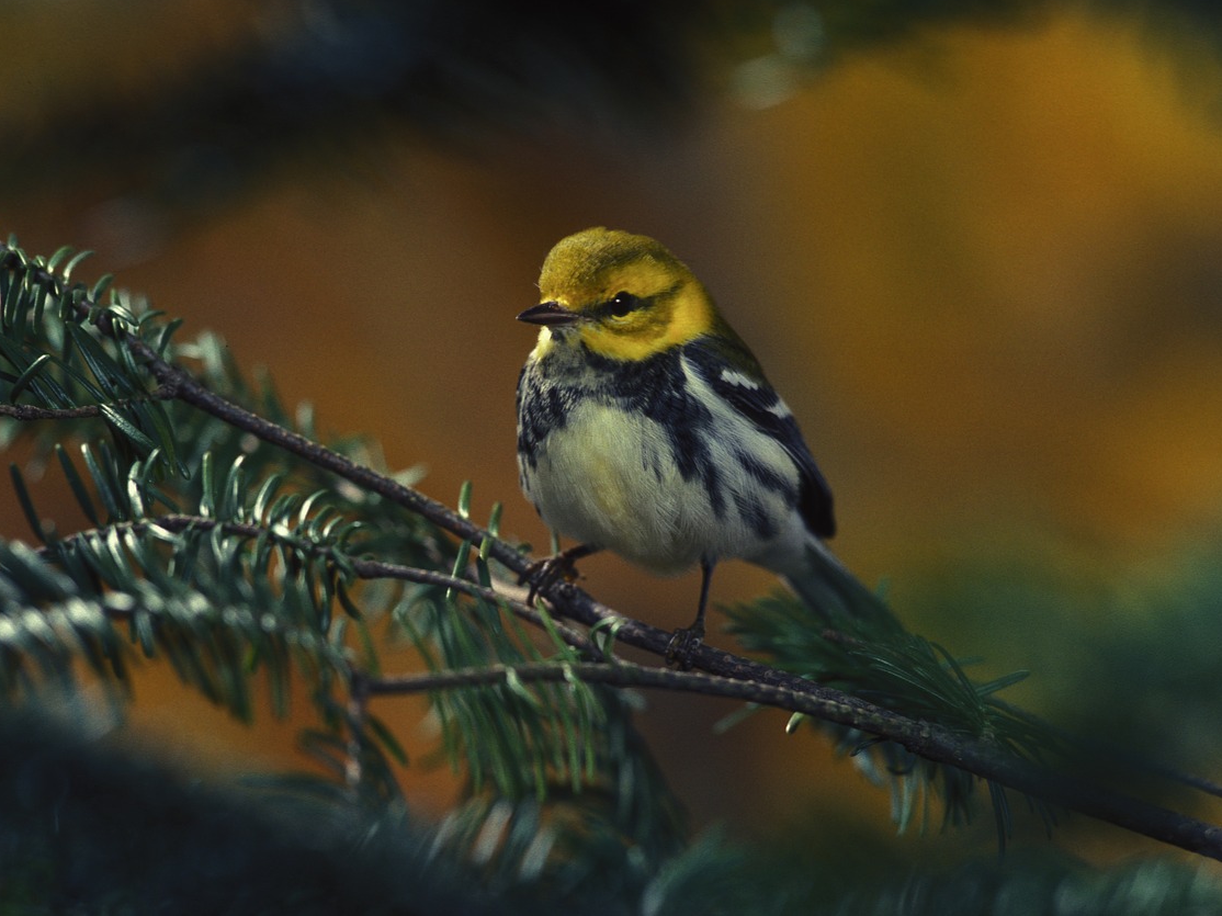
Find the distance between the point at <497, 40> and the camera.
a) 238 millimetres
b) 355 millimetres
a)
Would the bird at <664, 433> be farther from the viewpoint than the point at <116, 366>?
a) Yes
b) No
a)
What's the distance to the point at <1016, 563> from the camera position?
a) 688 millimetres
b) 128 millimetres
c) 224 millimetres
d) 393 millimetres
c)
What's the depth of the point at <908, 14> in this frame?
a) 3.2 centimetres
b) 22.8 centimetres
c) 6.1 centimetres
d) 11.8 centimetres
b)
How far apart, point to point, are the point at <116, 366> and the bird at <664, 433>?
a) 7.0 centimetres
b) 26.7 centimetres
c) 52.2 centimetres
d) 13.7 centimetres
a)
